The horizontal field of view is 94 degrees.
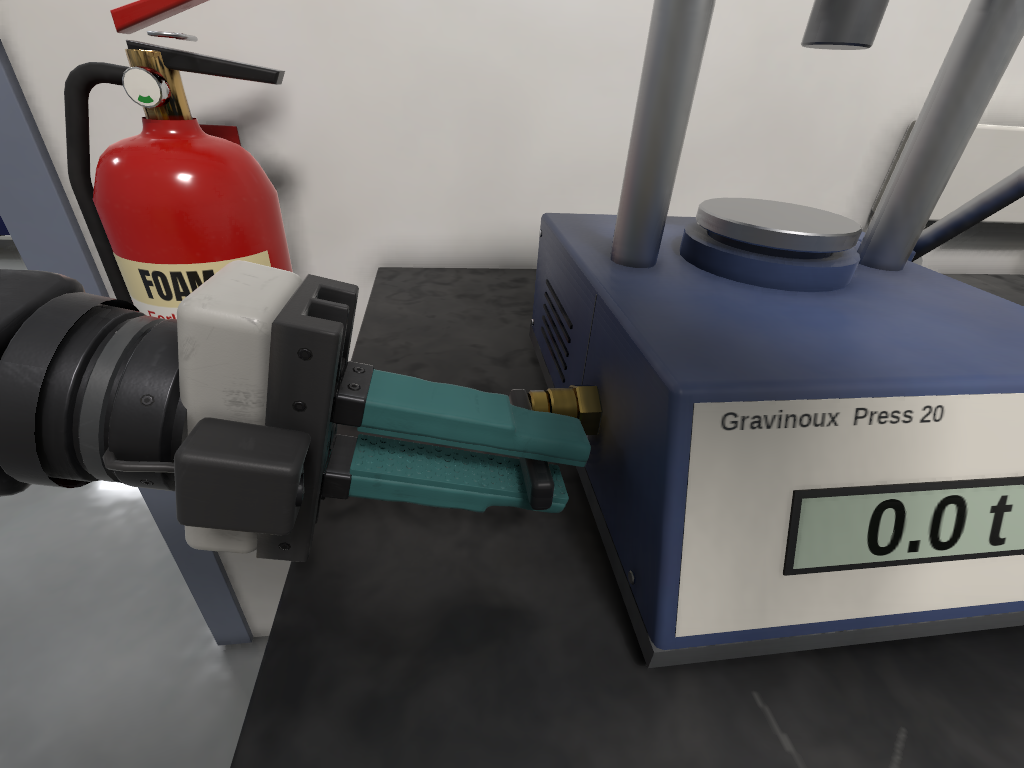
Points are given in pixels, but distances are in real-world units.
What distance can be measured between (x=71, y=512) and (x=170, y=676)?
0.61m

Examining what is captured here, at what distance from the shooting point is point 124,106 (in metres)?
0.48

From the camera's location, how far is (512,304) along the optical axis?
0.52 meters

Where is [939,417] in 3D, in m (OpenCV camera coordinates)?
(0.169, 0.013, 0.188)

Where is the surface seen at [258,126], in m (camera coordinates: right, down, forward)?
(-0.269, -0.273, 0.505)

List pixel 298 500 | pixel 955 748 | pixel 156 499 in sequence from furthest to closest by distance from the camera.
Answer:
pixel 156 499, pixel 955 748, pixel 298 500

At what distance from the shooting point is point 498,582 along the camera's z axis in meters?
0.23

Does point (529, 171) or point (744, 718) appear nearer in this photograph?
point (744, 718)

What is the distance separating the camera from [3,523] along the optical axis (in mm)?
1179

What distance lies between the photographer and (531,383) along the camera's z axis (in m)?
0.39

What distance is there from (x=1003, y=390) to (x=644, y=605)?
16.8 centimetres

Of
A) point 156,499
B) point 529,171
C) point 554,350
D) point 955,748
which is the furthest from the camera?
point 156,499

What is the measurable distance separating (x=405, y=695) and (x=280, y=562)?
807mm

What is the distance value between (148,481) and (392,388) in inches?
3.45

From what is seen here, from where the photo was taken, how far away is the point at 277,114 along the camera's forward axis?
0.50 m

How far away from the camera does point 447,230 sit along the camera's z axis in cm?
58.9

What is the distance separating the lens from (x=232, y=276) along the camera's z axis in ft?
0.53

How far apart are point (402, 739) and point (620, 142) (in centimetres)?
59.1

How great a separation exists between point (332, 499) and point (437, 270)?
0.39m

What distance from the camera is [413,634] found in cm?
21.1

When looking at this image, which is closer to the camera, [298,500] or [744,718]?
[298,500]

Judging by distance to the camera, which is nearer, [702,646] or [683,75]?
[702,646]

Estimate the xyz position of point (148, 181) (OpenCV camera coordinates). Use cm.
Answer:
(-29.0, -16.2, 38.0)
